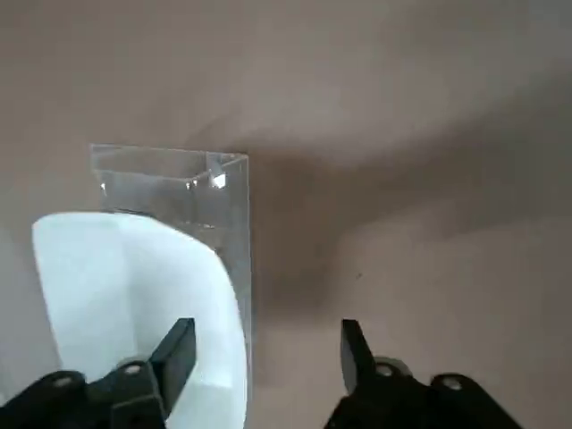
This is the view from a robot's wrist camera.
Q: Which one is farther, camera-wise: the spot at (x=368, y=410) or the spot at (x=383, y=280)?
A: the spot at (x=383, y=280)
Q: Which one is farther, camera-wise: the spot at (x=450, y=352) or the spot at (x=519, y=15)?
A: the spot at (x=450, y=352)
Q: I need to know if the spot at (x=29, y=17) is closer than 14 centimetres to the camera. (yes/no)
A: no
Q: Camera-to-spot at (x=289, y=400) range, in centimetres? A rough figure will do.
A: 33 centimetres
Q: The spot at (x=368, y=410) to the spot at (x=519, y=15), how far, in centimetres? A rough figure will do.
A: 21 centimetres
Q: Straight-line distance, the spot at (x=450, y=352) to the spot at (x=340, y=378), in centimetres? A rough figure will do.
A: 9 centimetres
